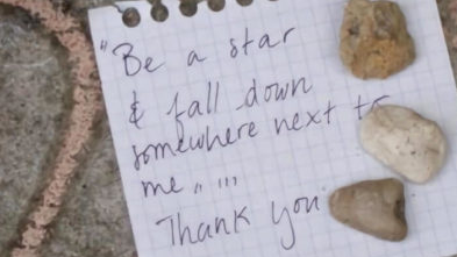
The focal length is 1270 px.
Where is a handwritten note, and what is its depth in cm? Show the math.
Location: (271, 147)
Opposite edges: (125, 188), (456, 98)
Span in the image = sqrt((456 - 125)**2 + (188 - 98)**2) = 343 px
True span ~ 10.3 cm
Distance = focal length * true span / span in the image = 1270 * 10.3 / 343 = 38.1 cm
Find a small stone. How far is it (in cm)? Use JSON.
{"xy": [375, 38], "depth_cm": 37.3}
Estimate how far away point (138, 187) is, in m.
0.382
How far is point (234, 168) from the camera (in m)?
0.383
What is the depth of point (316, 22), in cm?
38.5
